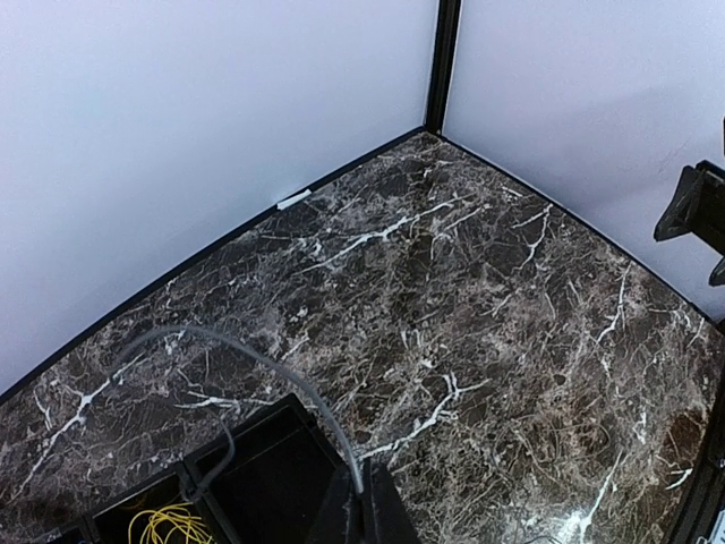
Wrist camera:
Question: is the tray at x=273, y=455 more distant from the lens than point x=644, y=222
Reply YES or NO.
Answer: NO

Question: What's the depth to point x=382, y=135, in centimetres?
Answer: 71.9 cm

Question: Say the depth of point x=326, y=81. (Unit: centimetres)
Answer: 54.3 cm

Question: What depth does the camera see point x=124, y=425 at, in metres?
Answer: 0.379 m

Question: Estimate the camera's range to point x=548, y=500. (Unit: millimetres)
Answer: 330 mm

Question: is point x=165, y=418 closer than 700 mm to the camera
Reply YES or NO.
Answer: YES

